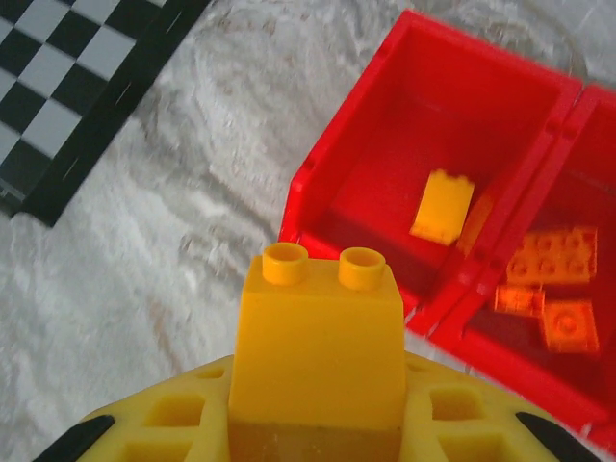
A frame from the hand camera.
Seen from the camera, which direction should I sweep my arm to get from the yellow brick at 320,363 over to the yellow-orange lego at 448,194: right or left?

Right.

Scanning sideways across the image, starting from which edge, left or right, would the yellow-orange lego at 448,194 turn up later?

Left.

